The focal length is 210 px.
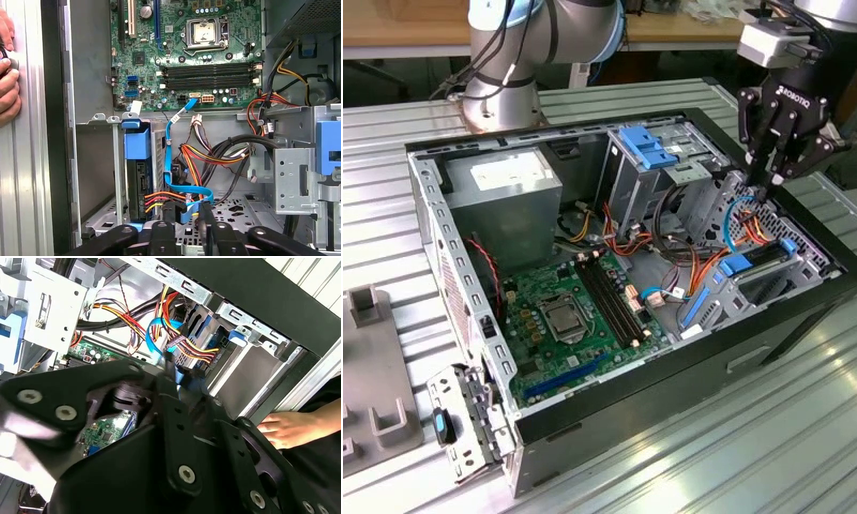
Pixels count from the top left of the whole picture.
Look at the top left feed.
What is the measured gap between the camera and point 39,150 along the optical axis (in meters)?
0.406

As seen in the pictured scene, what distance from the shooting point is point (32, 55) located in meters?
0.402

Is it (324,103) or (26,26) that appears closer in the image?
(324,103)

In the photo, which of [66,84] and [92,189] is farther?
[92,189]

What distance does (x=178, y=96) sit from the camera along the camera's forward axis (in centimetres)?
33.7

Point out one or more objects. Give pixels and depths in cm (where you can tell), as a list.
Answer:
- disk (137,146): 21.6 cm
- blue data cable (169,155)

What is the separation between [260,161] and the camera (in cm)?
29.5

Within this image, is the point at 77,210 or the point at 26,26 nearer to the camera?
the point at 77,210

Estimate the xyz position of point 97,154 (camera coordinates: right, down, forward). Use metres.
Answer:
(-0.107, 0.035, 0.311)

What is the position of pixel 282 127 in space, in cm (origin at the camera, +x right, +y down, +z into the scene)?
(13.9, -0.4, 25.9)

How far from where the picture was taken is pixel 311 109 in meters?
0.191

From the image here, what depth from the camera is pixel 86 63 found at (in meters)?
0.289

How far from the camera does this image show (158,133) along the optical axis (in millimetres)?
243

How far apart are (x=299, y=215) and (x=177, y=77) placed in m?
0.248

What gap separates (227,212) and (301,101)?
0.208m

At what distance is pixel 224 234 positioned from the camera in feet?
0.334

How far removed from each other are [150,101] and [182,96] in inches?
2.22
